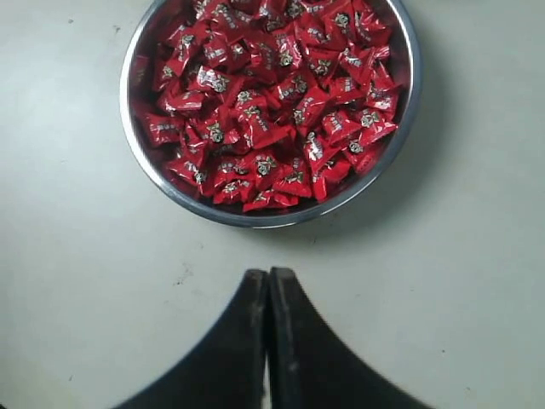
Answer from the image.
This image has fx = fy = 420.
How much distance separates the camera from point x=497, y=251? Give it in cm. 30.9 centimeters
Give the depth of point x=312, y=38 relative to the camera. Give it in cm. 34.0 centimeters
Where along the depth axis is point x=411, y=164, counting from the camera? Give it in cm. 33.1 centimeters
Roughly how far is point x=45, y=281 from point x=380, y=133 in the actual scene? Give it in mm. 305 millimeters
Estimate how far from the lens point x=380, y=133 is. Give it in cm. 31.2 centimeters
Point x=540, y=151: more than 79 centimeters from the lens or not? no
